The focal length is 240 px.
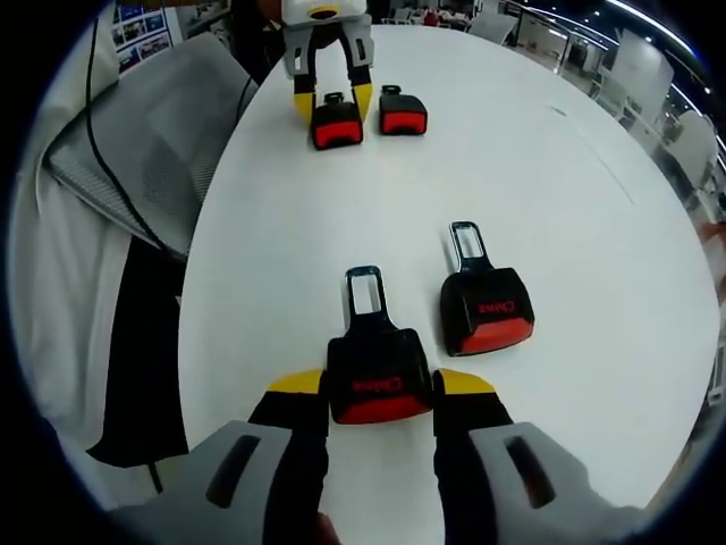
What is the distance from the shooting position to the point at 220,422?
105mm

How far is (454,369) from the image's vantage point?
12.3cm

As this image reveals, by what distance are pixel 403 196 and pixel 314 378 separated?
14.8 centimetres

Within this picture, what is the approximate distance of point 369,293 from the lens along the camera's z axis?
0.467ft

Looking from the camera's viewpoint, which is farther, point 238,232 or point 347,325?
point 238,232

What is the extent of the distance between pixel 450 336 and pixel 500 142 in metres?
0.256

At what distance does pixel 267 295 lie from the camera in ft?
0.480

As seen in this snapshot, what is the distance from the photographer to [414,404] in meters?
0.099

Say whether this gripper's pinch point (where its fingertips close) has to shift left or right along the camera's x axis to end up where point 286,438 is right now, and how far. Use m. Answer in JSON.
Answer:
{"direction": "left", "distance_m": 0.029}

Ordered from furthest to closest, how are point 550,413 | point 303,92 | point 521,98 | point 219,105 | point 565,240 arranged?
point 521,98 > point 219,105 > point 303,92 > point 565,240 > point 550,413

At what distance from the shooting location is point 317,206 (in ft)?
0.597

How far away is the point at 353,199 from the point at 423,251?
0.231ft

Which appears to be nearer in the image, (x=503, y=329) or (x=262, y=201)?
(x=503, y=329)

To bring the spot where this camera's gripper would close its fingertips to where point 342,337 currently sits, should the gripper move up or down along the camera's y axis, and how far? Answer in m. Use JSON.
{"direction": "up", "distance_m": 0.027}

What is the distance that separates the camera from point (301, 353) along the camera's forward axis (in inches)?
5.08

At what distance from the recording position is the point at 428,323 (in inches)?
5.38

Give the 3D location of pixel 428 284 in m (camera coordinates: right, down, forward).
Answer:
(0.037, 0.008, 0.148)

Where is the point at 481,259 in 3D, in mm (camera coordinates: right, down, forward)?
(72, -8, 143)

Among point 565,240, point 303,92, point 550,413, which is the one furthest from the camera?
point 303,92

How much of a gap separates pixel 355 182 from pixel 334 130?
2.56 inches

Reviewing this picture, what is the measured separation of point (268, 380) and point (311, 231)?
107 mm

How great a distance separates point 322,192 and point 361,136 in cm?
7.9

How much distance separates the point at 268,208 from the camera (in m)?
0.183

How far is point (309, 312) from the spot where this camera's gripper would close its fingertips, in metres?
0.057

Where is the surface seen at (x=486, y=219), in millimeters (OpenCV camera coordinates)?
(93, -42, 174)

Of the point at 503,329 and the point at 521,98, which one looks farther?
the point at 521,98

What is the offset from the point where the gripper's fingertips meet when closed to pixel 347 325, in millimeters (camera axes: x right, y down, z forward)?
(-17, -31, 12)
